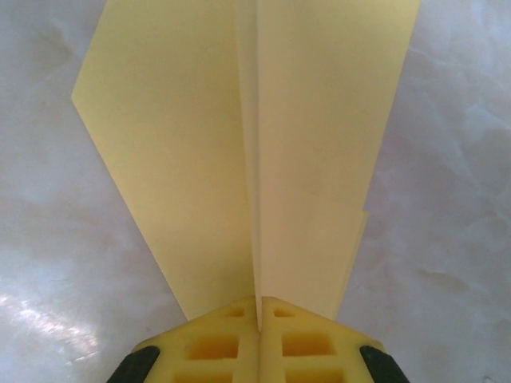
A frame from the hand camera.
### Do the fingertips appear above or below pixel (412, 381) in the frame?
above

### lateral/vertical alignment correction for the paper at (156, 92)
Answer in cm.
3.1 cm to the left, then 5.9 cm up

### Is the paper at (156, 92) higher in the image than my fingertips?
yes

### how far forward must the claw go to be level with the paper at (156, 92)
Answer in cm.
3.2 cm

